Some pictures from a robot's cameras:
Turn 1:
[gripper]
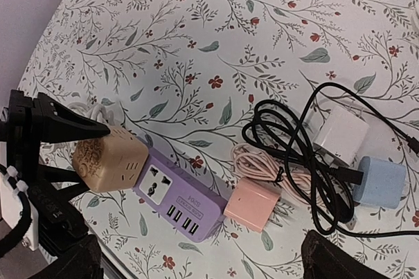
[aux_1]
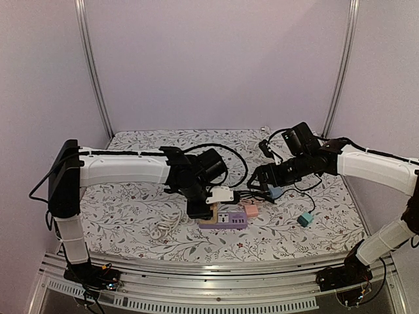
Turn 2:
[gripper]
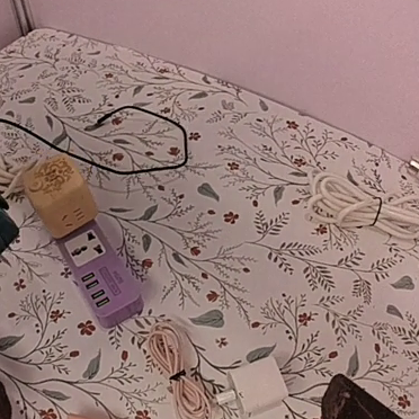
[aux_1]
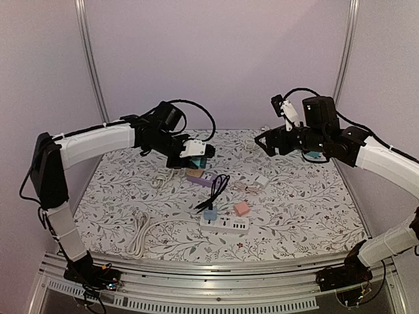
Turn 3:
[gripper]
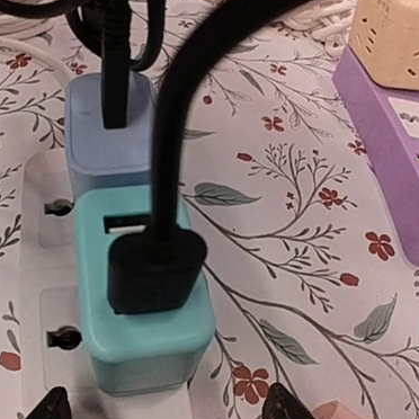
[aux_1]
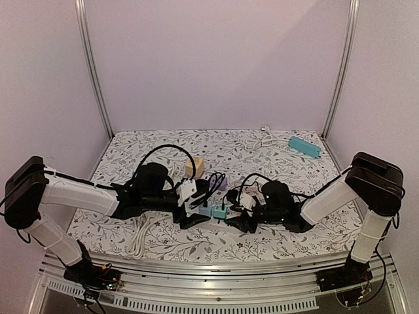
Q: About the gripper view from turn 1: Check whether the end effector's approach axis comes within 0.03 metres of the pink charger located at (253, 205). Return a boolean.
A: False
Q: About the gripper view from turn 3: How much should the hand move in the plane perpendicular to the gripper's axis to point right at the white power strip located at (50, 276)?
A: Left: 0.037 metres and up: 0.015 metres
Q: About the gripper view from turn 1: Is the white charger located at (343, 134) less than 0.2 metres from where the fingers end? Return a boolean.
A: True
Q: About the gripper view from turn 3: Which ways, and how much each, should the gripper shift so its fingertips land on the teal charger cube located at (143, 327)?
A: Left: 0.005 metres, up: 0.037 metres and back: 0.009 metres
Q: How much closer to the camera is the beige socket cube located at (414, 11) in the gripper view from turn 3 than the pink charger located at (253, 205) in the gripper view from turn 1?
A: 0.055 metres
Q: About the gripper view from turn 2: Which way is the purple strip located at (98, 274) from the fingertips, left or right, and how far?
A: Left: 0.061 metres
